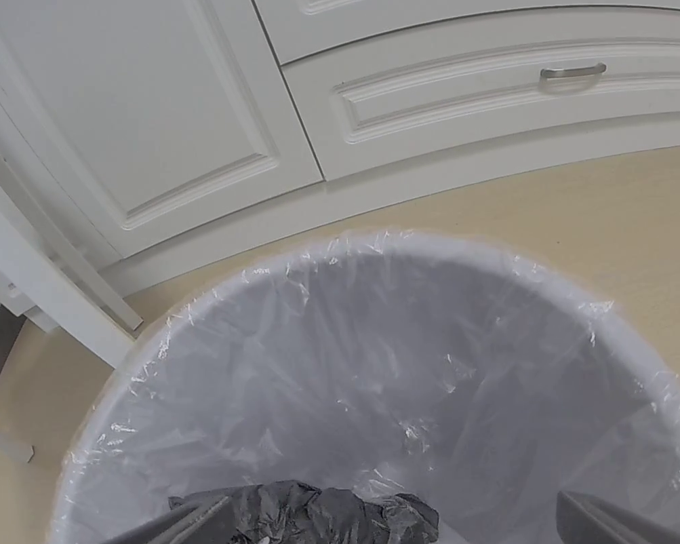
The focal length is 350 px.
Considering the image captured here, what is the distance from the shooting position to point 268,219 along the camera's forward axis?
601mm

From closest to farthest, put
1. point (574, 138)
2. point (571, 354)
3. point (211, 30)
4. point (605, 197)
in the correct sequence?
1. point (571, 354)
2. point (211, 30)
3. point (605, 197)
4. point (574, 138)

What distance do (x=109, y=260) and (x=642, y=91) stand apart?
3.207ft

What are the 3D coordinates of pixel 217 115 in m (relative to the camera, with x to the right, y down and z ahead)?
(-0.171, -0.218, 0.471)

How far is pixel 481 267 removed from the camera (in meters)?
0.124

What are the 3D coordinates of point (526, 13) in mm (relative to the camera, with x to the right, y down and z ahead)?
(229, -350, 375)

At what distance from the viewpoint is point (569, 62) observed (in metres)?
0.413

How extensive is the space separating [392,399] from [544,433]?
82 millimetres

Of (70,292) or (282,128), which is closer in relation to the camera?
(70,292)

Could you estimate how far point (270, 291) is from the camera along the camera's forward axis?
0.158 metres

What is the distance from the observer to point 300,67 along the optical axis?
1.427 ft

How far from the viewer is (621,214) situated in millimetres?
419

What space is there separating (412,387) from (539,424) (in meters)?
0.068

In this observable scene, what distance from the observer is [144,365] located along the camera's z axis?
0.488ft

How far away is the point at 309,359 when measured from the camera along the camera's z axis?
0.171 m

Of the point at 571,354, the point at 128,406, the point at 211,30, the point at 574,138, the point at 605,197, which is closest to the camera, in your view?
the point at 571,354

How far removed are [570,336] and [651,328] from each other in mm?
329

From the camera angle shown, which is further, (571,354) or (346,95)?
(346,95)

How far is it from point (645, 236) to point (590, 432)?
0.450m

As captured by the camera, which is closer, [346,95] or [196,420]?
[196,420]

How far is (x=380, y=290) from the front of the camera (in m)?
0.151

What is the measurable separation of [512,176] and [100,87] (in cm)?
64.2

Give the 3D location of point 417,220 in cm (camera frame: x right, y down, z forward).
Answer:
(12.1, -8.2, 54.5)
